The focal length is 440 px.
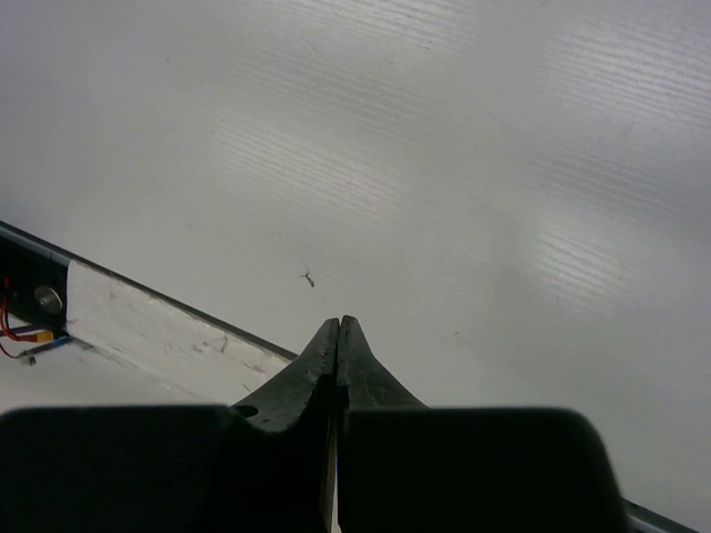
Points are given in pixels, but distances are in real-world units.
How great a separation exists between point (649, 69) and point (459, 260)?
5.66 inches

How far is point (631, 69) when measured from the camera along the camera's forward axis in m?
0.226

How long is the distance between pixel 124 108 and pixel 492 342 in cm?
31.2

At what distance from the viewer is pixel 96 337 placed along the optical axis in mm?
403

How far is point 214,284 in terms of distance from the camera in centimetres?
35.2

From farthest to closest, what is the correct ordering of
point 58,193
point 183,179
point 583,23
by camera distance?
1. point 58,193
2. point 183,179
3. point 583,23

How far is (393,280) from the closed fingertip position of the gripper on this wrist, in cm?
16.2

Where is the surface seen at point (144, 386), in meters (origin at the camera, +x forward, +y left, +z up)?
(0.422, 0.206, -0.114)

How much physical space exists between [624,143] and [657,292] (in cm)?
9.3

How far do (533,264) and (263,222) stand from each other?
0.187m

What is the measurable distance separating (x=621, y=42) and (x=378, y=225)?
166 millimetres

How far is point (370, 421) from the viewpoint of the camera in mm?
33

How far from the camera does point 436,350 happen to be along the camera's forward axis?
319mm

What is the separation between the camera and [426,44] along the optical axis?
24.7 centimetres

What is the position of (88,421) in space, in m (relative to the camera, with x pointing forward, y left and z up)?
(0.033, 0.020, -0.012)

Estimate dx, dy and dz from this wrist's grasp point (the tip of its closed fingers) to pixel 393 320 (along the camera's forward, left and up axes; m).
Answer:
(0.171, -0.031, -0.018)

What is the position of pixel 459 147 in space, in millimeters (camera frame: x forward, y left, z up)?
(263, -61, 74)

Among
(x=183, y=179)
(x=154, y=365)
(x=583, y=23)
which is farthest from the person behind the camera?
(x=154, y=365)

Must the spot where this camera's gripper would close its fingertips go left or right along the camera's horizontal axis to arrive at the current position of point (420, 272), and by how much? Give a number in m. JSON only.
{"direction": "right", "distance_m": 0.048}

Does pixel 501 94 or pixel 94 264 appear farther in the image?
pixel 94 264

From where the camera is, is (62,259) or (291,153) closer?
(291,153)

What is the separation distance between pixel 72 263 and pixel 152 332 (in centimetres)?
9.0

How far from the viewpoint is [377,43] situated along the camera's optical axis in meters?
0.254

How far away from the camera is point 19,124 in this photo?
0.349 m

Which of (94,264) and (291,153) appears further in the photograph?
(94,264)

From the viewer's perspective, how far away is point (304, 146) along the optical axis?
0.289m

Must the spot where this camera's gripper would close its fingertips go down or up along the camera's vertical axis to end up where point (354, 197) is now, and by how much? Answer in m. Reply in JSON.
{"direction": "up", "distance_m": 0.067}
